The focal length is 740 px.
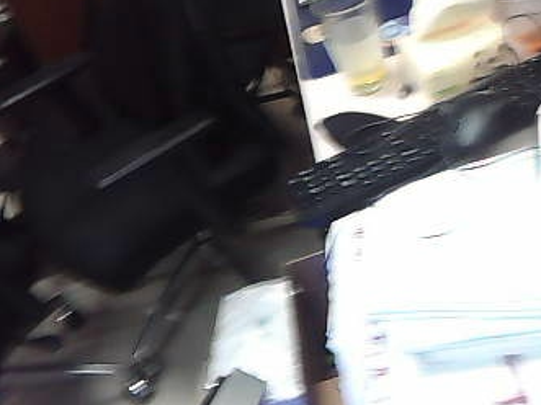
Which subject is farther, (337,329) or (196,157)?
(196,157)

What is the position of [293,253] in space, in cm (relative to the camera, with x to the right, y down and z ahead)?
(6.1, 13.7, 197.1)

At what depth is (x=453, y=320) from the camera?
25.86 inches

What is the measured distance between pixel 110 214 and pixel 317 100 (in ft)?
2.024

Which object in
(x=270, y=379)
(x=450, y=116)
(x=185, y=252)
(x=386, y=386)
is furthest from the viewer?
(x=185, y=252)

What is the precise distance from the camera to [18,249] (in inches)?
68.75

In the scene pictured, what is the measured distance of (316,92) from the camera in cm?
116.4

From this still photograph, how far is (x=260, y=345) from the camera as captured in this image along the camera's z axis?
4.670ft

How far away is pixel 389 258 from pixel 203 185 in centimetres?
85.3

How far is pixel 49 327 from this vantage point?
208.4 centimetres

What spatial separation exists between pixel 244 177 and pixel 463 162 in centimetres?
80.2

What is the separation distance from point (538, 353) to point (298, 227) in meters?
1.422

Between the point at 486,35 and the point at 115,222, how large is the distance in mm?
865

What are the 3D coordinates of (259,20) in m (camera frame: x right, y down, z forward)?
(-0.027, -0.466, 1.937)

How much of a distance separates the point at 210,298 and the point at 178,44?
2.466ft

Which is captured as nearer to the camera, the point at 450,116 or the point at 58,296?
the point at 450,116

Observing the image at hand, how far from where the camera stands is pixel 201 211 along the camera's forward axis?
5.102 feet

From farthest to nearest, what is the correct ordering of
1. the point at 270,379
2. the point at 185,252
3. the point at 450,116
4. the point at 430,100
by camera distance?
the point at 185,252 > the point at 270,379 > the point at 430,100 > the point at 450,116

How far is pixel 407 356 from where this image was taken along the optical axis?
687mm

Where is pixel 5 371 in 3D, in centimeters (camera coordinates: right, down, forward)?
(-65.8, 42.5, 193.1)

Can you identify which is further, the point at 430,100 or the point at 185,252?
the point at 185,252

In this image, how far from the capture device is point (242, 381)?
0.389m

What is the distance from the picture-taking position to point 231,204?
1626mm
